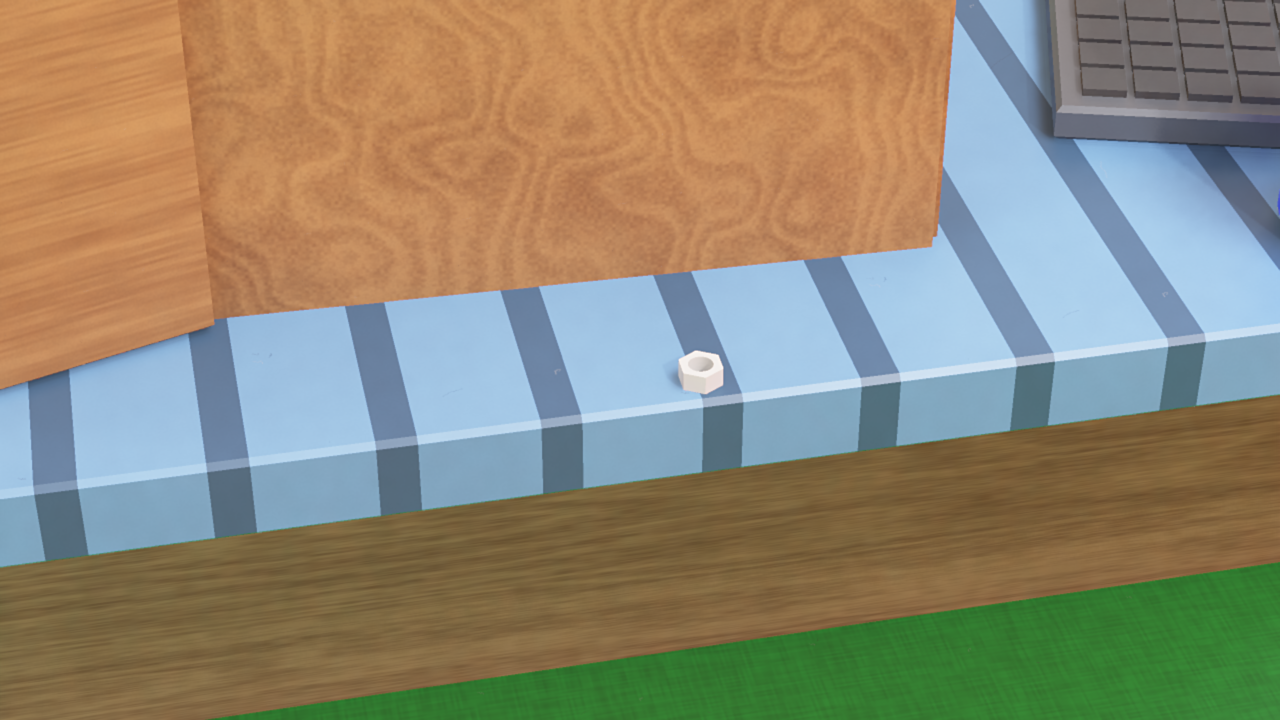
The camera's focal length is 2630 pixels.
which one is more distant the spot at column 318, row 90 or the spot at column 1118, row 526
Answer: The spot at column 1118, row 526.
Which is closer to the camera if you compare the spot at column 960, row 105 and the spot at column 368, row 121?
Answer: The spot at column 368, row 121.
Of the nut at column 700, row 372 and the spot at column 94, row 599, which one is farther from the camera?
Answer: The spot at column 94, row 599.
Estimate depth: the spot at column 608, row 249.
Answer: 88.1 centimeters.
